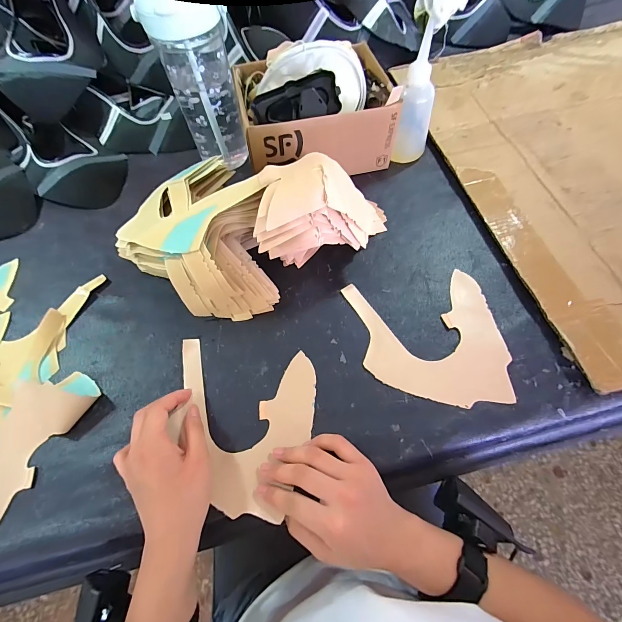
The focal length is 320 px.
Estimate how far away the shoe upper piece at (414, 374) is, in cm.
36.2
